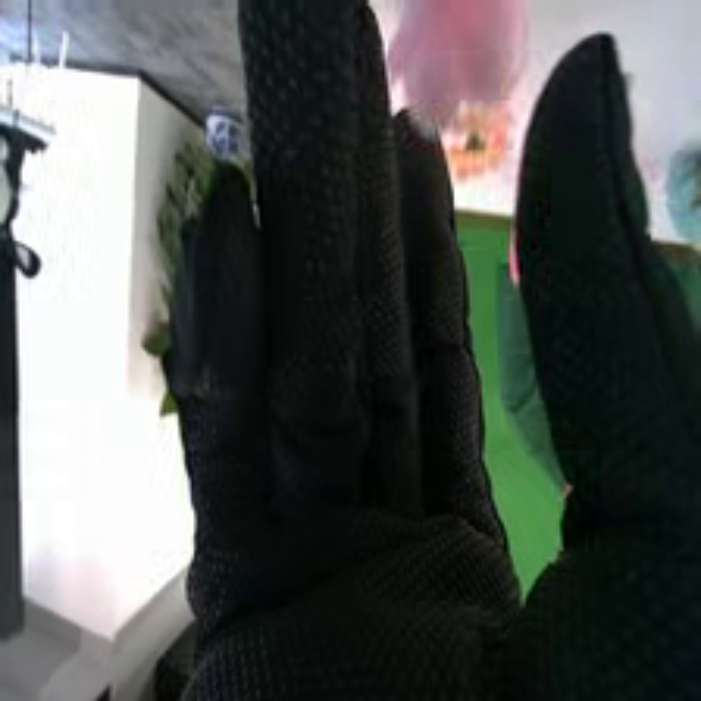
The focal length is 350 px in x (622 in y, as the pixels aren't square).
**Question:** What's the camera's distance to the surface at x=79, y=136, in m?
**Answer:** roughly 2.59m

**Question:** How far away does the surface at x=145, y=292 sit from the point where this was shot, in m?
**Answer:** roughly 2.74m

**Question:** Depth estimate for the surface at x=89, y=586, please. (Unit: m)
**Answer:** roughly 2.71m

